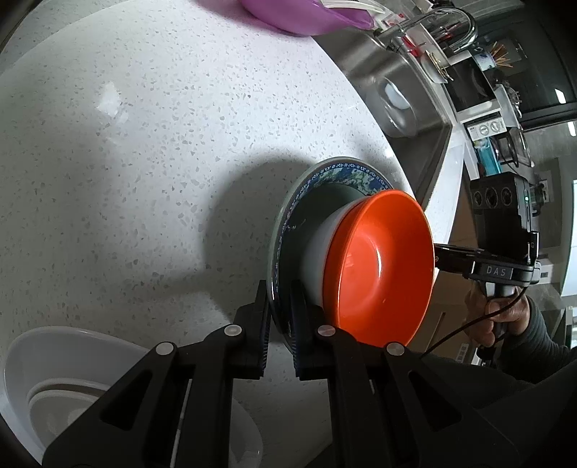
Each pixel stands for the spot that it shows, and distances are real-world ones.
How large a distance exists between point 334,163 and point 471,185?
1066 mm

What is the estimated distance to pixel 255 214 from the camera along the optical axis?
0.168 meters

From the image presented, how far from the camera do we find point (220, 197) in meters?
0.155

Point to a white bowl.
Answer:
[317, 259]

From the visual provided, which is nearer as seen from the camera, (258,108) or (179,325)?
(179,325)

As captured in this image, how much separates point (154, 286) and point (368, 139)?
269mm

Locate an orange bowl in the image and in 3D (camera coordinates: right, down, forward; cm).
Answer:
(378,263), at (7.6, 2.5, 16.2)

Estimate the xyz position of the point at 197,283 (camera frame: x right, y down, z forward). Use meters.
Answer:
(-0.058, 0.035, 0.142)

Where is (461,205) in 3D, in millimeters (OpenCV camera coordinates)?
(901, -135, 843)

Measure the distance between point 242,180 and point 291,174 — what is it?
0.044m

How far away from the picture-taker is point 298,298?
10.5 cm

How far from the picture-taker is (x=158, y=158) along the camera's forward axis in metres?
0.134

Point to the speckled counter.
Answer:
(144, 162)

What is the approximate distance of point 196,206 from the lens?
14.7 centimetres

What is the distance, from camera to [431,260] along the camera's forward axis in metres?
0.146

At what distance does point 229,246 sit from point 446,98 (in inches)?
44.27

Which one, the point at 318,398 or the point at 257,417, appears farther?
the point at 318,398

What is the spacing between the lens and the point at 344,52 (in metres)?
0.452

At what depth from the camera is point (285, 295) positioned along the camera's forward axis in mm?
126

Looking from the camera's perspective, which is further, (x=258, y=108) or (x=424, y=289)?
(x=258, y=108)
